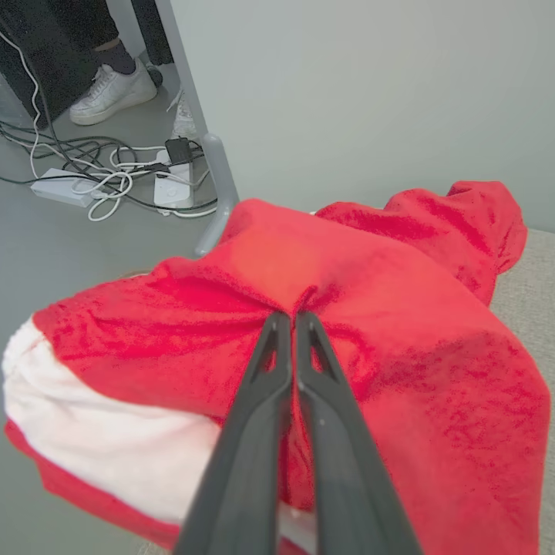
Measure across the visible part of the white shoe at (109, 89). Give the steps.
Real span ~ 26.6 cm
Opposite edges: (70, 107), (147, 72)
Apparent span = sqrt((147 - 70)**2 + (107 - 72)**2) = 85 px
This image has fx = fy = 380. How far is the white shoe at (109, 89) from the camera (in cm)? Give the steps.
Depth = focal length * real span / apparent span = 380 * 26.6 / 85 = 118.9 cm
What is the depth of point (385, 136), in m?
0.553
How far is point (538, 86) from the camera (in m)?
0.428
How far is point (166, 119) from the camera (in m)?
1.186
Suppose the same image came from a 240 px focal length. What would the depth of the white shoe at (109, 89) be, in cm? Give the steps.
Depth = focal length * real span / apparent span = 240 * 26.6 / 85 = 75.1 cm
